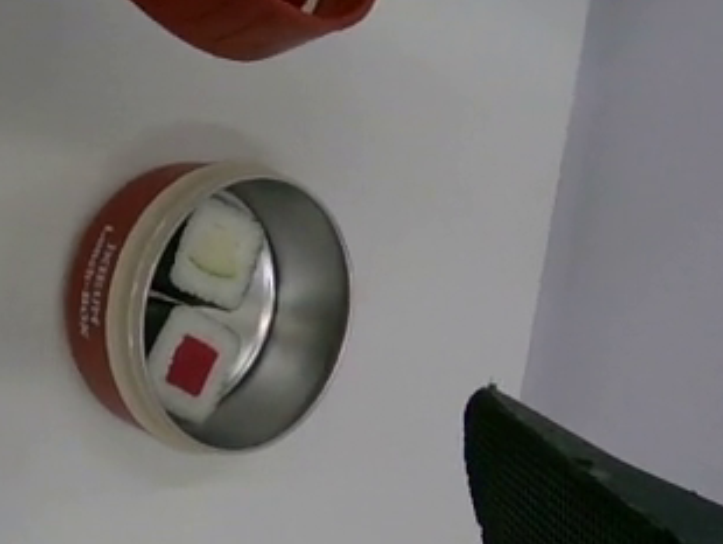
[request] depth from camera for pixel 579,257
(Unit: cm) Tell me briefly.
[reply] The depth of pixel 579,257 is 60.7 cm.
[request] distance camera pixel 257,286
(Unit: cm) Tell me briefly.
[reply] Seen from the camera, pixel 257,286 lies at a depth of 39.0 cm.
[request] What's the depth to pixel 155,493, in cm? Tell me briefly.
[reply] Along the camera's viewing axis, pixel 155,493 is 39.1 cm out.
[request] Estimate how far from the lens pixel 190,456 is. (Unit: cm) Tell me briefly.
[reply] Pixel 190,456 sits 40.4 cm from the camera.
[request] How far off is pixel 579,257 from pixel 155,493, in cm? Tell me briefly.
[reply] A straight line from pixel 155,493 to pixel 579,257 would be 32.9 cm long.
[request] Which of pixel 493,428 and pixel 80,33 is at the greater distance from the camera? Tell me briefly.
[reply] Between pixel 80,33 and pixel 493,428, the one that lies farther from the camera is pixel 80,33.
[request] Could you estimate how far pixel 572,159 is from the camera, in cm? Tell me briefly.
[reply] Relative to the camera, pixel 572,159 sits at a depth of 61.7 cm.
